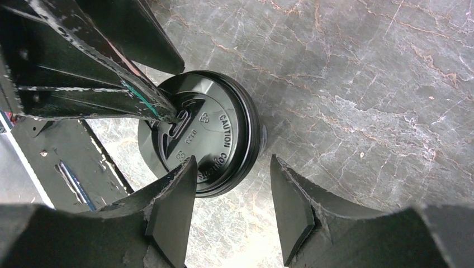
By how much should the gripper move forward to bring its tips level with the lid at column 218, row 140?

About 12mm.

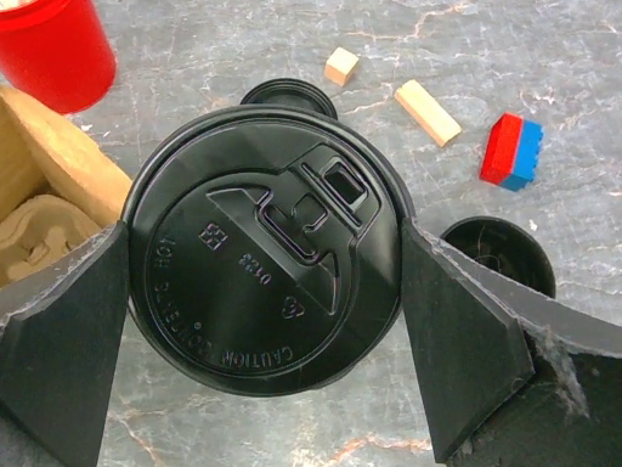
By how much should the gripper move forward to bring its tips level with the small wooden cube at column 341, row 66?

About 349mm.

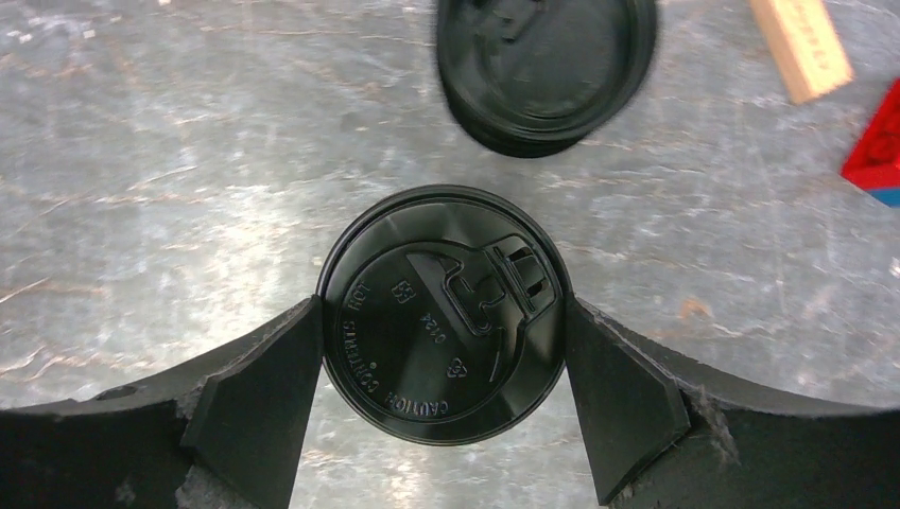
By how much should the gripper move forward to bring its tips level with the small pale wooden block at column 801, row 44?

About 160mm.

